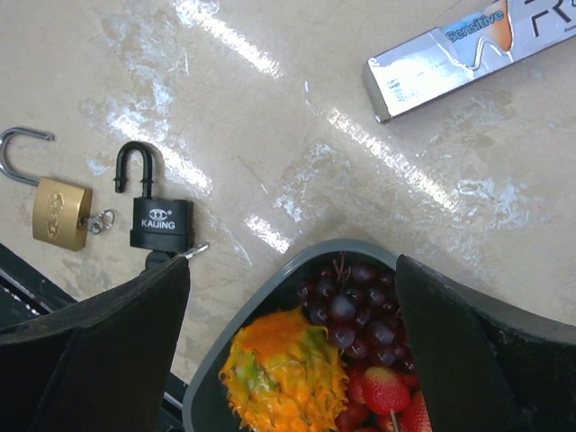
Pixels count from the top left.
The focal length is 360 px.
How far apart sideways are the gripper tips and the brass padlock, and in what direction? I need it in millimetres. left: 231mm
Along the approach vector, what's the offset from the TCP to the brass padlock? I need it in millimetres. 143mm
